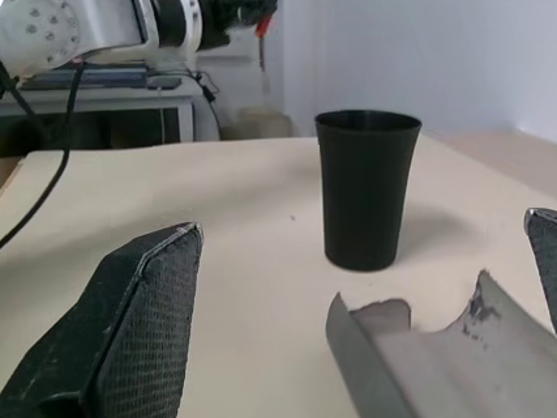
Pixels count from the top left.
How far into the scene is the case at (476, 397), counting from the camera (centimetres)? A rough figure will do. 26
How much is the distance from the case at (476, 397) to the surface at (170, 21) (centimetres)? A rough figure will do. 36
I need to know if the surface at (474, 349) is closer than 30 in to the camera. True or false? True.
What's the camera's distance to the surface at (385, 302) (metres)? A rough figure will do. 0.31
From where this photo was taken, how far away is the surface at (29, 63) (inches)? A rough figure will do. 14
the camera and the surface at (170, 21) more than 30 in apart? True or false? False.
